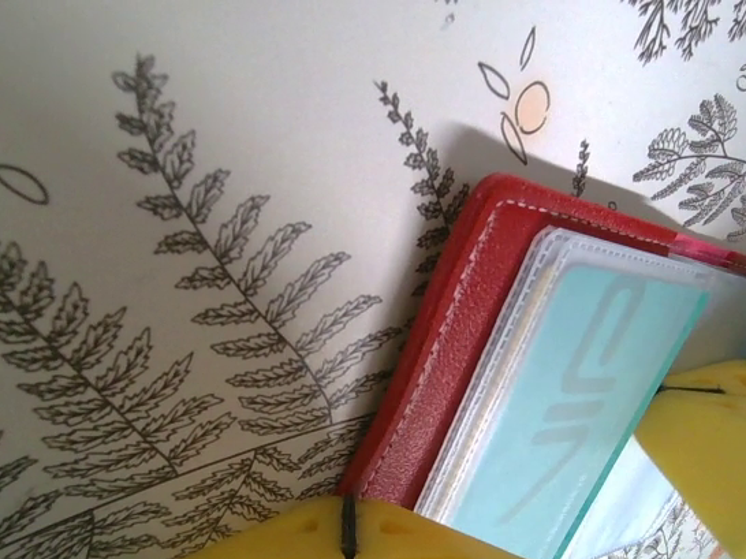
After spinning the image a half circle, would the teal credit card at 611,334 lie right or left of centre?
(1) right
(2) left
(2)
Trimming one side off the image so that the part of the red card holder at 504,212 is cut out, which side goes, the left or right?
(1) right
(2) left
(1)
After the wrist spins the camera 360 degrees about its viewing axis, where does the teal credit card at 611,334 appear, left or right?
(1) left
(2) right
(2)
